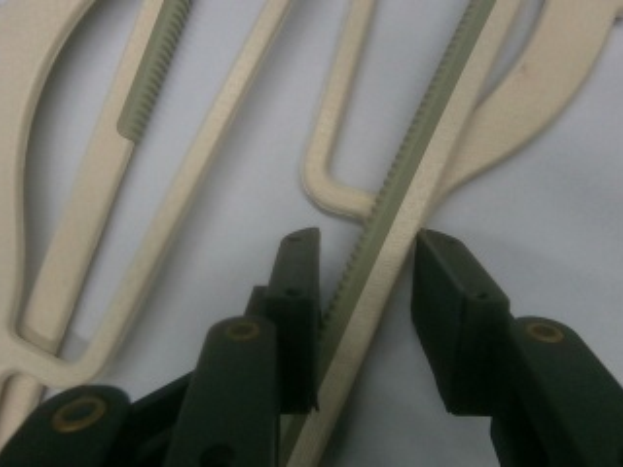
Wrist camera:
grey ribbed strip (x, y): (400, 181)
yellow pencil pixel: Not found
